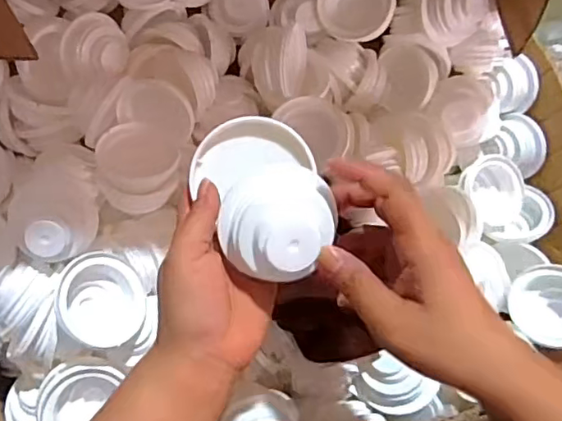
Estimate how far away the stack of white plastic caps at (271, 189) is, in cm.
33.6
